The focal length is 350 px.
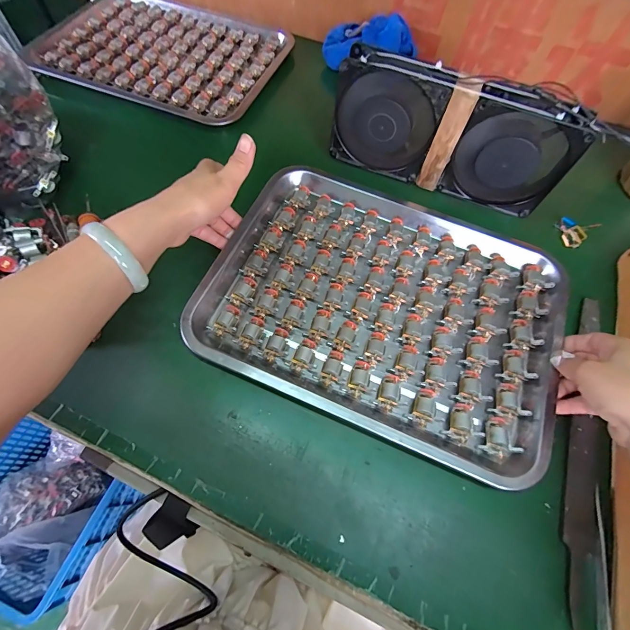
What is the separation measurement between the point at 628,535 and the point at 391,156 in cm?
44.5

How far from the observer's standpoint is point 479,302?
367 millimetres

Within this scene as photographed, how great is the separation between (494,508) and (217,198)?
351mm

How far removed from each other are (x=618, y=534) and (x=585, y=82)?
0.588 m

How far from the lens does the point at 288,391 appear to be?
30.6 cm

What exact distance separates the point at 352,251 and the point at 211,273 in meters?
0.154

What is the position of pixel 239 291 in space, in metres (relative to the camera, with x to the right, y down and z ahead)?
(-0.077, -0.025, 0.354)

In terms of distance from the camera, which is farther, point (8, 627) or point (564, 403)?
point (8, 627)

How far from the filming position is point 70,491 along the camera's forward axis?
0.873 meters

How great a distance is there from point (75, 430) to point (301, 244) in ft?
0.907

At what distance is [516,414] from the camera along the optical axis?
0.309 meters

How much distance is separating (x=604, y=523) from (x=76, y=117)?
74.5 cm

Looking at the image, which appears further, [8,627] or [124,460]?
[8,627]

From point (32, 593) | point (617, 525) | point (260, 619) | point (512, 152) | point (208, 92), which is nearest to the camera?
point (617, 525)

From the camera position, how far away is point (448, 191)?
45.0 centimetres

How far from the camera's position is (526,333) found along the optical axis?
1.128 ft

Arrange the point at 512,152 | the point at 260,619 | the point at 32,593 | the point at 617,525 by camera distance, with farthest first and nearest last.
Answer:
the point at 32,593 > the point at 512,152 > the point at 260,619 > the point at 617,525

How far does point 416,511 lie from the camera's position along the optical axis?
0.933ft

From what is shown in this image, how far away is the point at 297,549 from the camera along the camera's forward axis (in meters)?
0.268

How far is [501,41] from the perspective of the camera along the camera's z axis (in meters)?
0.504

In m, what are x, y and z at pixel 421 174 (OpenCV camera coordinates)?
(0.134, -0.177, 0.434)

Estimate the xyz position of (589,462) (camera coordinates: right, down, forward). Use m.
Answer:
(0.241, 0.129, 0.303)

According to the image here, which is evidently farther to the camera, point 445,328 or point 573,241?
point 573,241
